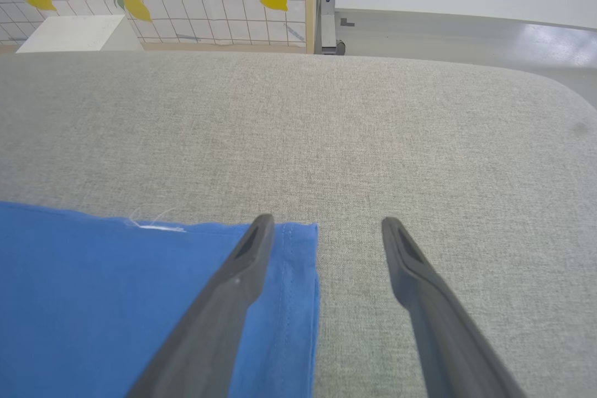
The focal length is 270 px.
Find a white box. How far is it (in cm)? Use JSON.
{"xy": [73, 33], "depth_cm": 63.1}
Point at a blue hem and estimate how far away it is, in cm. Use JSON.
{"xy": [290, 287], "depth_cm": 14.2}
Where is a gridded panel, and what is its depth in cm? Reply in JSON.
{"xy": [213, 19], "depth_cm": 67.7}
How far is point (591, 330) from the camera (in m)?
0.145
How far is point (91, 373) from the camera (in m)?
0.122
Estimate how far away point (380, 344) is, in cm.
13.5
